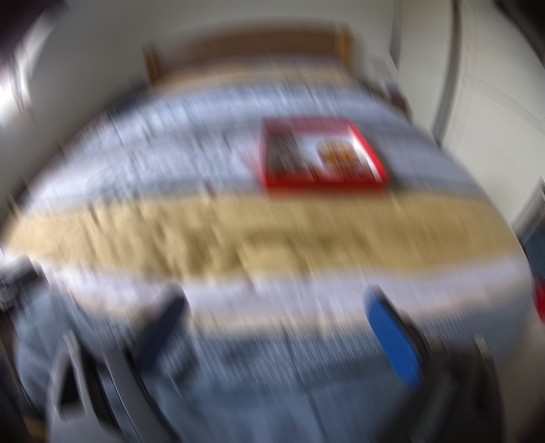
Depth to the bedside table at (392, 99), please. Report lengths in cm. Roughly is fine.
131 centimeters
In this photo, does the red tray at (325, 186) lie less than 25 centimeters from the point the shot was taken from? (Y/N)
N
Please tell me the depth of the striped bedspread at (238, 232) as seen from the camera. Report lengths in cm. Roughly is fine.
28 centimeters
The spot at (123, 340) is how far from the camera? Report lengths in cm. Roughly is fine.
6 centimeters
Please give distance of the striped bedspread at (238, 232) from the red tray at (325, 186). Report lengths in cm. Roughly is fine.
15 centimeters
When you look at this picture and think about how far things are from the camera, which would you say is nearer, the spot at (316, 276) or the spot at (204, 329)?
The spot at (204, 329)
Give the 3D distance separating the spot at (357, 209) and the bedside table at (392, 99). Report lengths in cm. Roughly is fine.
171 centimeters
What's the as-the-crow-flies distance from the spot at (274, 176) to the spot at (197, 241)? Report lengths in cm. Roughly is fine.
15 centimeters
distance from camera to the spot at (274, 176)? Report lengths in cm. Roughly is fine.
31 centimeters
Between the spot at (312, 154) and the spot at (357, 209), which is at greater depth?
The spot at (312, 154)
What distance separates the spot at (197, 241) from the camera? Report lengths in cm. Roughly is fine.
27 centimeters
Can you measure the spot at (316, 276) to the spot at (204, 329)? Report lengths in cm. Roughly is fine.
13 centimeters
